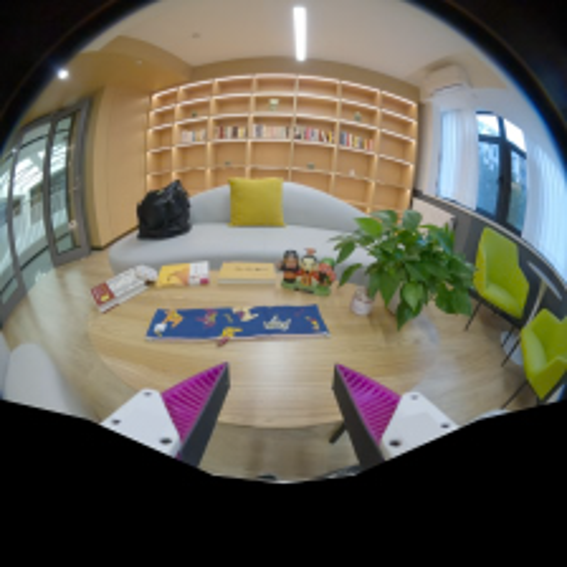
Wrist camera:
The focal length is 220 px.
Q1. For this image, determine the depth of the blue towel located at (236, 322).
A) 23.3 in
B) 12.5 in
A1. A) 23.3 in

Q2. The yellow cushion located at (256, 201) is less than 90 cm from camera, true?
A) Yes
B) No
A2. B) No

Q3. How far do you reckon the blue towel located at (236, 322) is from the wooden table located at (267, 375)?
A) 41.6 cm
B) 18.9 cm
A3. B) 18.9 cm

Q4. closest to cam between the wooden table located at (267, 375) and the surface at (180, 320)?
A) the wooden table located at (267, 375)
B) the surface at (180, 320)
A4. A) the wooden table located at (267, 375)

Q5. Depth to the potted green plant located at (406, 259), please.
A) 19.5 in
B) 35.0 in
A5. A) 19.5 in

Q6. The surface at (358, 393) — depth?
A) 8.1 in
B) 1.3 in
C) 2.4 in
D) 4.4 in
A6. D) 4.4 in

